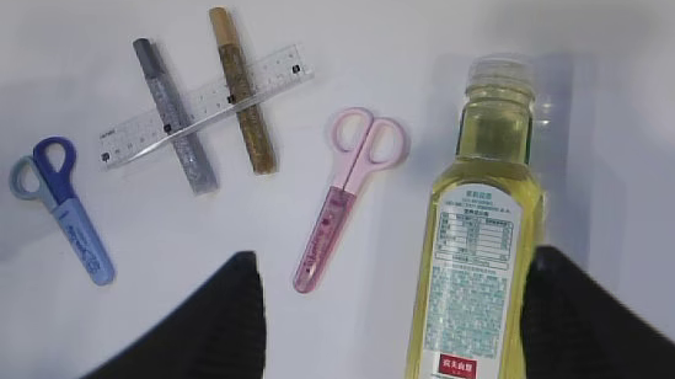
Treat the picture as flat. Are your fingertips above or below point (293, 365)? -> In the picture, the fingertips are above point (293, 365).
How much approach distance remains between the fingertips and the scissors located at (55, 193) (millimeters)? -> The axial distance from the jaws to the scissors located at (55, 193) is 289 millimeters.
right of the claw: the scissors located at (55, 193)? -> No
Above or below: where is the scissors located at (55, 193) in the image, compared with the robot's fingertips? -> In the image, the scissors located at (55, 193) is above the robot's fingertips.
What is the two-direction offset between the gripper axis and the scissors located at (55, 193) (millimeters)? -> The in-plane displacement from the gripper axis to the scissors located at (55, 193) amounts to 235 millimeters left and 143 millimeters down.
